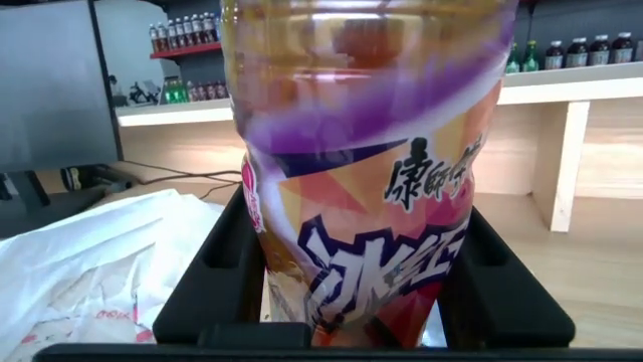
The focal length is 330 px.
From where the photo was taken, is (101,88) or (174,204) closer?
(174,204)

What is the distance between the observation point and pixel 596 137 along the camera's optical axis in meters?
0.39

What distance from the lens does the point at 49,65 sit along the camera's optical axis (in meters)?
0.49

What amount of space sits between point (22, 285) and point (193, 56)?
6.264ft

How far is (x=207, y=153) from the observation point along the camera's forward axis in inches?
26.14

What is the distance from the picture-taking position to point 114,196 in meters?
0.64

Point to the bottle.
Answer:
[382, 151]

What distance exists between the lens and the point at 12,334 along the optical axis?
0.965 feet

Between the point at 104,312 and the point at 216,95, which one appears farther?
the point at 216,95

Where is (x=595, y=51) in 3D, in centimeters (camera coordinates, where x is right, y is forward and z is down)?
(116.6, 132.8, -54.9)

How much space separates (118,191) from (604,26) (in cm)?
186.3

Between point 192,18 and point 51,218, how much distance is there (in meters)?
1.65

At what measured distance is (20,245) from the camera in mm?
325

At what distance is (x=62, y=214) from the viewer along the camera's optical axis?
1.835 feet

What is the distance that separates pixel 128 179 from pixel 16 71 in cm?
25.7

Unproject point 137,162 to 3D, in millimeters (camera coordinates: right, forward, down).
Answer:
(-397, 697, -42)

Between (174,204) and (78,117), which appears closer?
(174,204)

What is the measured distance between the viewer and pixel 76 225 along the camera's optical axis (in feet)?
1.17

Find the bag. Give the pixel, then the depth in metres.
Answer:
(90, 266), 0.378 metres
